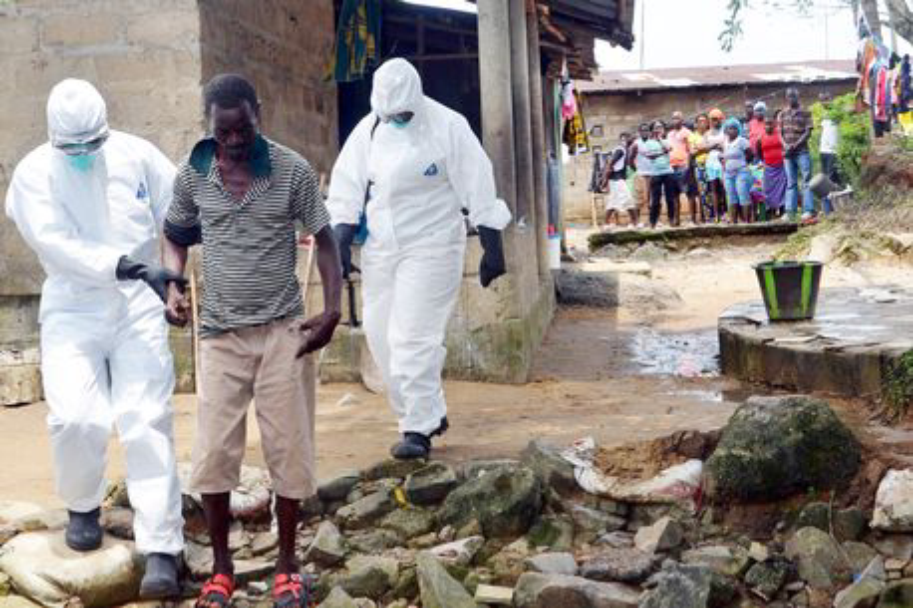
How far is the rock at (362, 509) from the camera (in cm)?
504.3
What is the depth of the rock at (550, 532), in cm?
485.9
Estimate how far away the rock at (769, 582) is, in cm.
443.8
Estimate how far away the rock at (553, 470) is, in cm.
518.0
